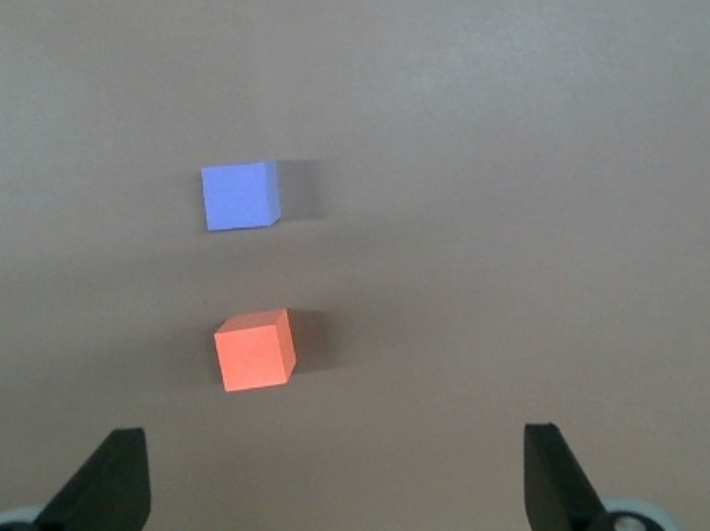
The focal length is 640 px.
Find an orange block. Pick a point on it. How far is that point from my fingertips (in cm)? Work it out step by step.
Where the fingertips would meet: pixel (336, 436), depth ≈ 16.4 cm
Orange block: pixel (255, 345), depth ≈ 62.2 cm
Forward = object depth − fingertip depth = 62.2 − 16.4 = 45.8 cm
Right of the fingertips ≈ -11.0 cm
Down from the fingertips ≈ 7.9 cm
Total distance = √(forward² + right² + down²) = √(45.8² + (-11.0)² + 7.9²) = 47.8 cm
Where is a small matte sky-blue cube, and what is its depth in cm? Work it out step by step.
Pixel: (240, 193)
Edges: (205, 199), (277, 193)
Size in pixels = √((277 − 205)² + (199 − 193)²) = 72 px
Real size ≈ 6.8 cm
Distance = focal length × real size / size in pixels = 640 × 6.8 / 72 = 60.4 cm
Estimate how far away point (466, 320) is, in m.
0.676
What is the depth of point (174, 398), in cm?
70.1
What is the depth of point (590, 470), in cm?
69.1
